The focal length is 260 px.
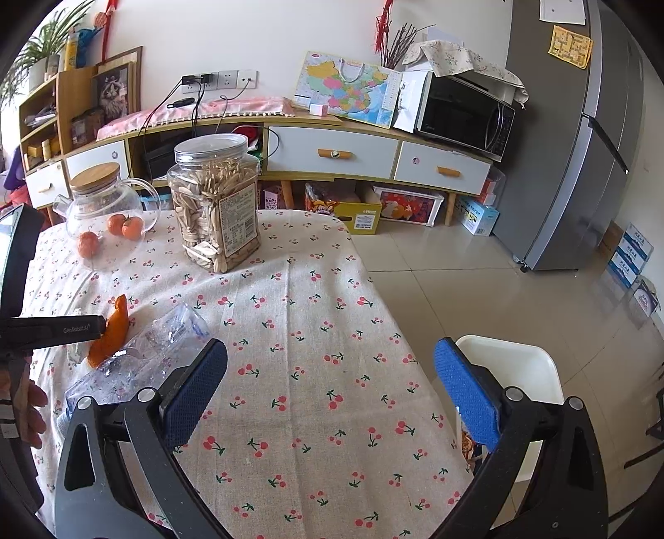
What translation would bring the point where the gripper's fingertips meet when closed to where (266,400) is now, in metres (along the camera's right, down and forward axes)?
(-0.055, 0.070, 0.057)

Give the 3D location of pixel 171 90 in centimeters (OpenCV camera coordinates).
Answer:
(-69.5, -78.2, 73.4)

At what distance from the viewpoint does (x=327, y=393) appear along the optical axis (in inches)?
7.87

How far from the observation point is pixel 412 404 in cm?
20.2

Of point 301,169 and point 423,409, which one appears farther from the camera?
point 301,169

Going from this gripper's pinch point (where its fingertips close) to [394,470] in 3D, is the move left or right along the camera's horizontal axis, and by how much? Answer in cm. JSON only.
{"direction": "right", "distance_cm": 4.8}

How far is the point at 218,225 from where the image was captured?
0.830 ft

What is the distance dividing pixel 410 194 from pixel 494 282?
1.688 feet

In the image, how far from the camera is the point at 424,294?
0.78 m

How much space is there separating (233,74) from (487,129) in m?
1.08

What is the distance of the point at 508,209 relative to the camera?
1036 mm

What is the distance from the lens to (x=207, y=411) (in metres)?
0.17

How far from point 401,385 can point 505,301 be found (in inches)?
33.01

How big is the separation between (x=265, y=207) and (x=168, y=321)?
914 millimetres

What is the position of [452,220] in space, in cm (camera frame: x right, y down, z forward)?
(63.4, -26.6, 123.0)

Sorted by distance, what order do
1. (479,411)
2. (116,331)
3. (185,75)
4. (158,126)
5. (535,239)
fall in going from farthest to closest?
1. (535,239)
2. (185,75)
3. (158,126)
4. (116,331)
5. (479,411)

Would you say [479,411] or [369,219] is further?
[369,219]

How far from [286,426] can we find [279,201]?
930 mm

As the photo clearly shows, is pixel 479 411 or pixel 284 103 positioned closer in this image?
pixel 479 411

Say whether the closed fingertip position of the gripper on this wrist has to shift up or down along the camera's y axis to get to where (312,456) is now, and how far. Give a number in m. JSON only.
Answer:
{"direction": "down", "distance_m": 0.103}

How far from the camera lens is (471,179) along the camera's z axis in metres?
0.98

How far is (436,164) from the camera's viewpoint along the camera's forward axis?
3.007 ft

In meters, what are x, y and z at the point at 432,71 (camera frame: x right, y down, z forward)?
(0.342, -0.680, 0.622)

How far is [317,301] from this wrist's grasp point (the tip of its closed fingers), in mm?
150

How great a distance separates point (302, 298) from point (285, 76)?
102.1 centimetres

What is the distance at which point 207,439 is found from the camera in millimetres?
150

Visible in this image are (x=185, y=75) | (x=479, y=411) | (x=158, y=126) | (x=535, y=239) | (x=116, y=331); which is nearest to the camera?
(x=479, y=411)
